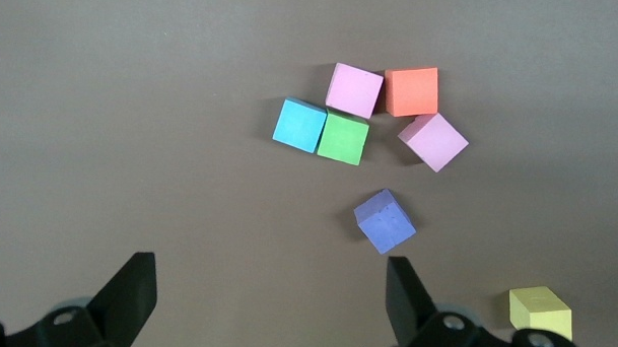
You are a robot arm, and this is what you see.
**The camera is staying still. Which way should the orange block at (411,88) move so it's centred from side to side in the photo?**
left

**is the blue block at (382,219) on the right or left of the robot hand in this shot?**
right

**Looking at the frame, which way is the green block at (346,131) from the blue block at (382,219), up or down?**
up

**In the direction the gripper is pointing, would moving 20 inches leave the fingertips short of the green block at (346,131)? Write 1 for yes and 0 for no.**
0

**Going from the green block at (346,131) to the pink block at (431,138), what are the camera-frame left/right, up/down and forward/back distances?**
right by 4.6 inches, down by 0.4 inches, back by 0.1 inches

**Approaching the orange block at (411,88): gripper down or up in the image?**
up

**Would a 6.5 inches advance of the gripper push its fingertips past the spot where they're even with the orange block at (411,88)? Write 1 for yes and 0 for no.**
0

